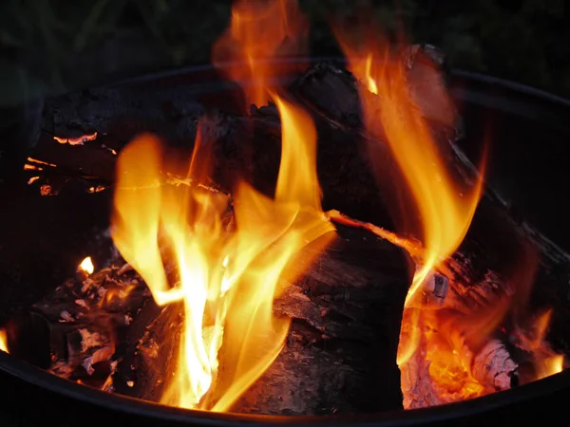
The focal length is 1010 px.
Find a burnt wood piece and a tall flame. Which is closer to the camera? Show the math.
Burnt wood piece: pixel (316, 336), depth ≈ 64.1 cm
Tall flame: pixel (414, 166), depth ≈ 72.0 cm
Compare the depths: 64.1 < 72.0
Answer: burnt wood piece
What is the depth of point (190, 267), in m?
0.752
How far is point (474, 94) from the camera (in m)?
0.855
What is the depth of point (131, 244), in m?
0.833
